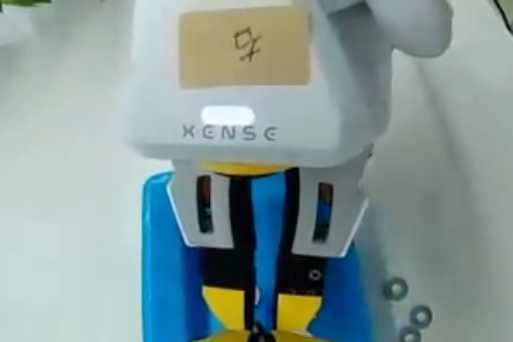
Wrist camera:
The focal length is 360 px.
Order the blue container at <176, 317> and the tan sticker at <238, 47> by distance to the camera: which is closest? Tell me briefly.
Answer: the tan sticker
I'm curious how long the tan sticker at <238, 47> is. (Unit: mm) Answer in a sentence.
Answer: It's 25 mm long.
